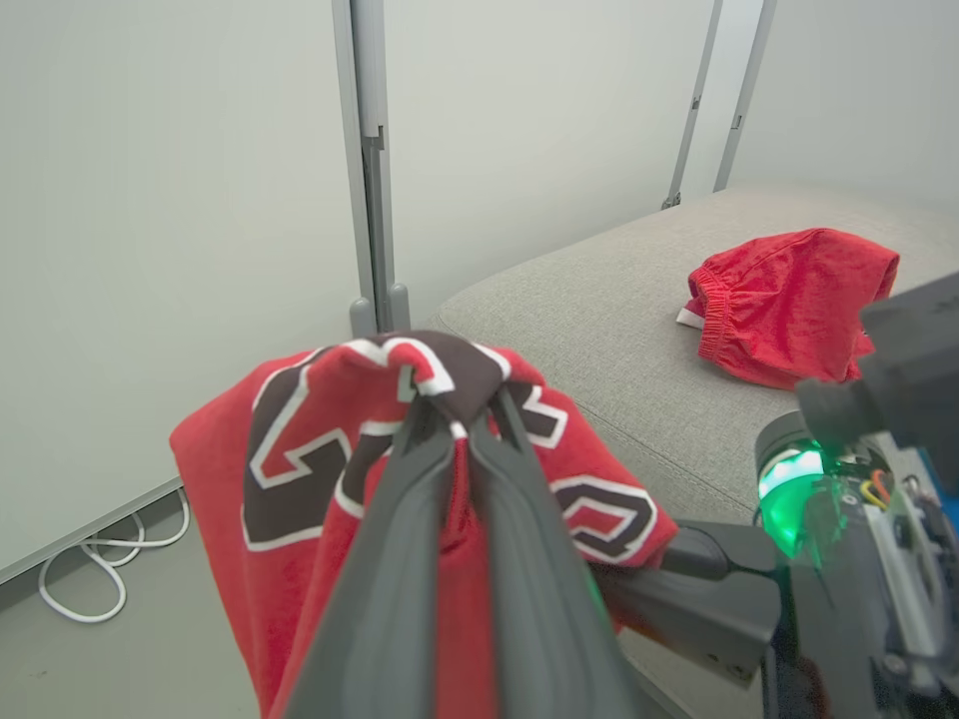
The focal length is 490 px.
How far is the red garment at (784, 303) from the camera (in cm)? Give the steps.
Actual span: about 13.2 cm
Opposite edges: (765, 384), (803, 231)
Span in the image = sqrt((803 - 765)^2 + (384 - 231)^2) = 158 px
Distance from the camera = focal length * actual span / span in the image = 490 * 13.2 / 158 = 40.9 cm
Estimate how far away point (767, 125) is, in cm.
126.2
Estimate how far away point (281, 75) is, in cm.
57.9
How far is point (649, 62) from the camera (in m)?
1.114
